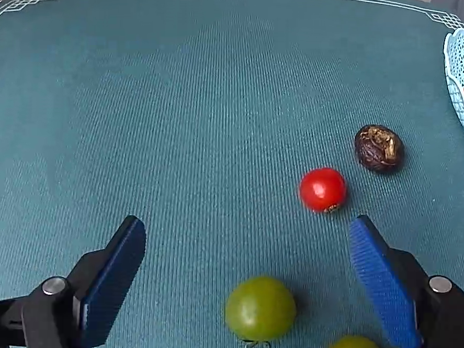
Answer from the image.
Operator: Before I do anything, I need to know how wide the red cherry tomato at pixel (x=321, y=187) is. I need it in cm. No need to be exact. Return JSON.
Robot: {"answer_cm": 3}
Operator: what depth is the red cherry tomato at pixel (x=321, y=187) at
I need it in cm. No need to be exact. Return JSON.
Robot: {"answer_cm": 19}
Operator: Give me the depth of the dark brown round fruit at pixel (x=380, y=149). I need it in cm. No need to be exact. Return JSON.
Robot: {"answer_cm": 22}
